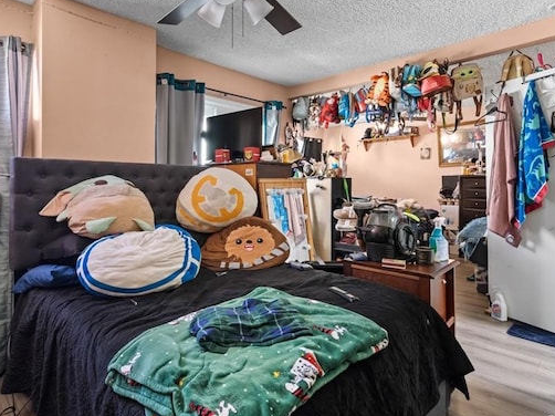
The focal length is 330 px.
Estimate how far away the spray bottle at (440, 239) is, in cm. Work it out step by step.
Edge pixels: (434, 218), (442, 262)
Actual span ≈ 25.7 cm
Apparent span = √((442 - 434)² + (262 - 218)²) = 45 px
Distance = focal length × actual span / apparent span = 330 × 25.7 / 45 = 188.5 cm
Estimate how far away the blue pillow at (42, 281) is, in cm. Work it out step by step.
Edge pixels: (13, 285), (77, 275)
Actual span ≈ 32.9 cm
Apparent span = √((77 - 13)² + (285 - 275)²) = 65 px
Distance = focal length × actual span / apparent span = 330 × 32.9 / 65 = 167.0 cm
